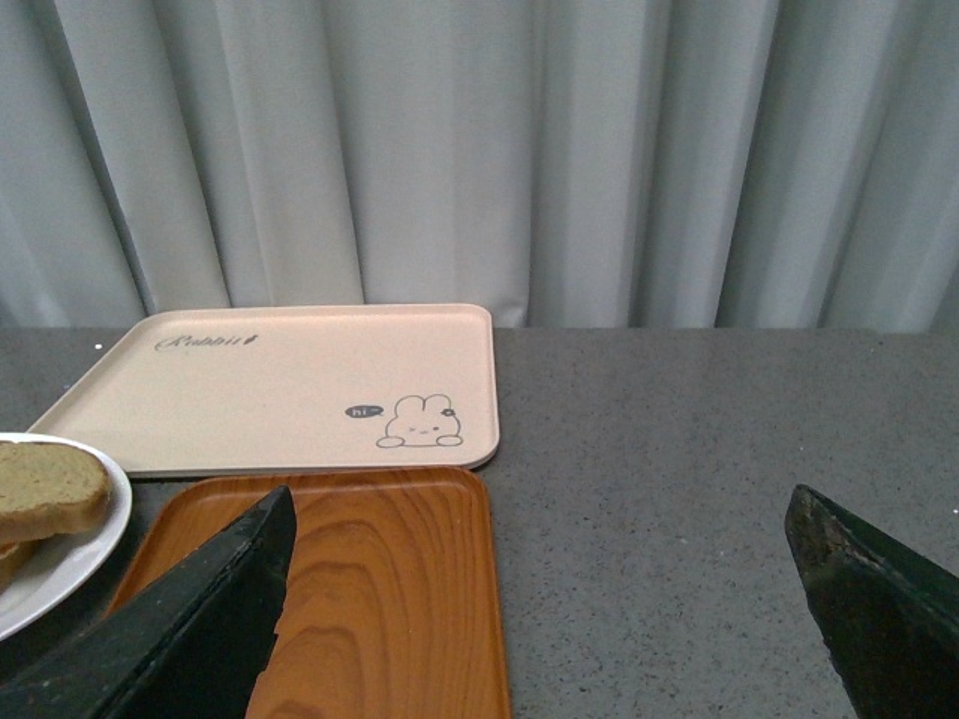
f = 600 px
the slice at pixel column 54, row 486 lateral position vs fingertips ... left by 27 centimeters
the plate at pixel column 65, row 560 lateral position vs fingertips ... left by 27 centimeters
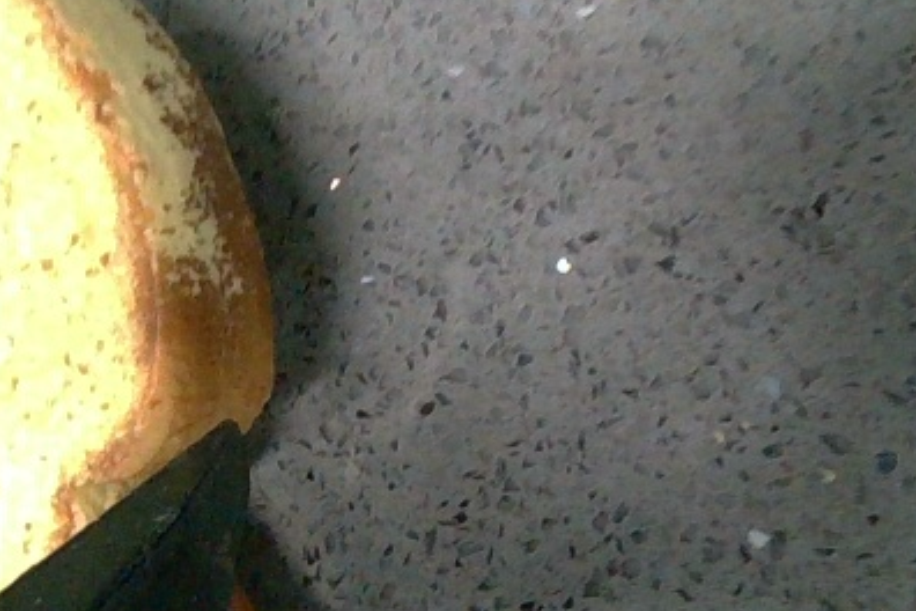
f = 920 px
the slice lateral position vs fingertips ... left by 8 centimeters
